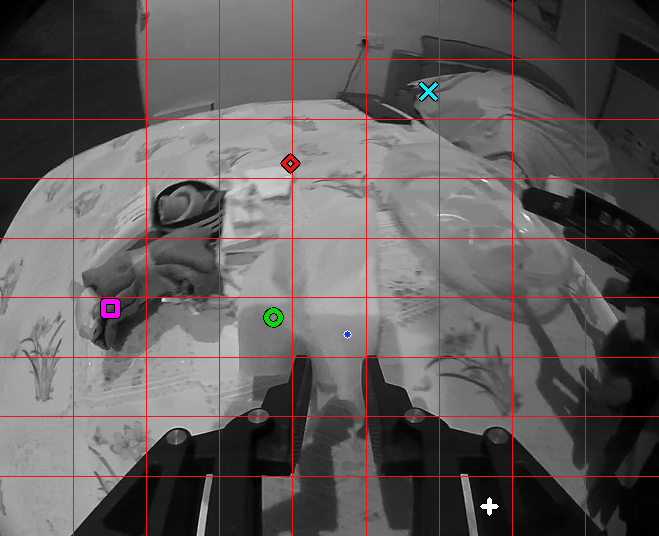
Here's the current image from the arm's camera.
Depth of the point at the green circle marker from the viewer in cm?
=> 14.5 centimeters
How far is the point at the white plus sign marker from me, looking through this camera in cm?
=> 4.0 centimeters
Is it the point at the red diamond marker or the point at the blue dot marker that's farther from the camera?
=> The point at the red diamond marker
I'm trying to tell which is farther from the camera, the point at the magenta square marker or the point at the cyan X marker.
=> The point at the cyan X marker
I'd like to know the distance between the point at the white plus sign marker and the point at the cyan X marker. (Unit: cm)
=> 173.1 centimeters
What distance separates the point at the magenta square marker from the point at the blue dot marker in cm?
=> 14.4 centimeters
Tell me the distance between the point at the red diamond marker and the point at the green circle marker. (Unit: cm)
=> 21.3 centimeters
